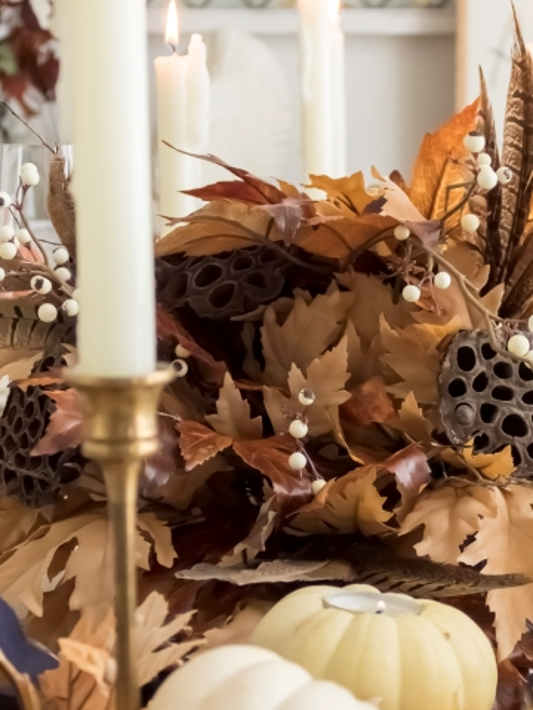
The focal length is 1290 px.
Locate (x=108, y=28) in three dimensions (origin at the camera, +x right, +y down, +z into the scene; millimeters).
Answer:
(-41, -86, 340)

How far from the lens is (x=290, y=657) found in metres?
0.49

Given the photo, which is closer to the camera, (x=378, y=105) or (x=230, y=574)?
(x=230, y=574)

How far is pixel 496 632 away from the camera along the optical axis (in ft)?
1.81

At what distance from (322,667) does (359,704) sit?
0.37 feet

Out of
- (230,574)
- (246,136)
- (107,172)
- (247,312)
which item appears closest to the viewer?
(107,172)

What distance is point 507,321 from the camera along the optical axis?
0.65m

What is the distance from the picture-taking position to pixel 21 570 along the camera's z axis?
2.01 feet

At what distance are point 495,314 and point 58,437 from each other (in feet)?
0.75

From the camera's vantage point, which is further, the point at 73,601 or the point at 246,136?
the point at 246,136

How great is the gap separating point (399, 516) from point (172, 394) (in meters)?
0.13

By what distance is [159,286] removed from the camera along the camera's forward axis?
681 millimetres

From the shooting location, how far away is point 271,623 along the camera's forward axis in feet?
1.67

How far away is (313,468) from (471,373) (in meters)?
0.09

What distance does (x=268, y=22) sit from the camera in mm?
2520

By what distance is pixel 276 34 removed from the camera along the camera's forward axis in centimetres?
255

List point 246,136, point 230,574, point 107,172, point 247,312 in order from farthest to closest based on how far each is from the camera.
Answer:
1. point 246,136
2. point 247,312
3. point 230,574
4. point 107,172

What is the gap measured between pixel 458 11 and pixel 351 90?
279 millimetres

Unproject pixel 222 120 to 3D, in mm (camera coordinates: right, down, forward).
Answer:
(-81, -439, 2410)

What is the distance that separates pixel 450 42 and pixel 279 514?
2.10 meters

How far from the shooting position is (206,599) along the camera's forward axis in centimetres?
60

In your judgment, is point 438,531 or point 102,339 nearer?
point 102,339

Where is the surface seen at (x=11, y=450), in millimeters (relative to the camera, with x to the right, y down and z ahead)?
(-126, 47, 643)
